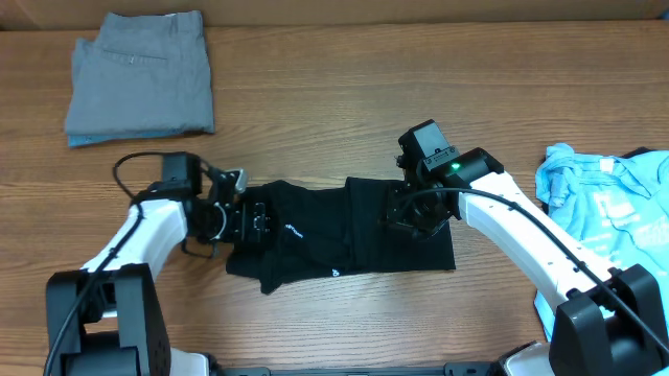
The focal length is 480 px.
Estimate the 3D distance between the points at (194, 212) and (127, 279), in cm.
23.4
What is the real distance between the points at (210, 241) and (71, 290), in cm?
37.7
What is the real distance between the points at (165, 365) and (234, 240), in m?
0.327
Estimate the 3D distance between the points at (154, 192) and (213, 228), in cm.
13.6
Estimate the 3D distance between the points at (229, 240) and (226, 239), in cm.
0.7
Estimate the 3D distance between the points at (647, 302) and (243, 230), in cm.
56.5
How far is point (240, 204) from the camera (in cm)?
79.8
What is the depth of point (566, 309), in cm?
42.4
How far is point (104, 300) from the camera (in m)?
0.477
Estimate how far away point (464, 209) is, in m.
0.568
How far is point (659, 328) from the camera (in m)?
0.437
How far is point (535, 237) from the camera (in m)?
0.489
